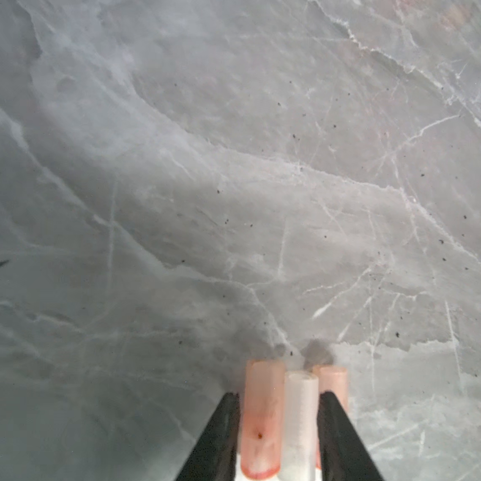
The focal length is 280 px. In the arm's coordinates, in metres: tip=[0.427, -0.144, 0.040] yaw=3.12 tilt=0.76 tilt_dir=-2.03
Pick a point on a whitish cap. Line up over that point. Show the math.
Whitish cap: at (299, 425)
Going straight down, the gripper lands at: (266, 402)
Gap right in the image ≈ 0.013 m
Gap up in the image ≈ -0.009 m
Image right, in the arm's axes = (cos(yaw), sin(yaw)) = (cos(3.12), sin(3.12)) = (-1.000, 0.022)
Image up, in the arm's axes = (-sin(yaw), cos(yaw)) = (-0.022, -1.000)
Move = gap right × image right + gap up × image up = 0.013 × (-1.000, 0.022) + (-0.009) × (-0.022, -1.000) = (-0.013, 0.009) m
New position = tip + move = (0.427, -0.144) + (-0.013, 0.009) = (0.414, -0.135) m
Distance to move = √((-0.013)² + 0.009²) = 0.016 m
Lined up before moving (within 0.02 m)? 0.016 < 0.02, so yes
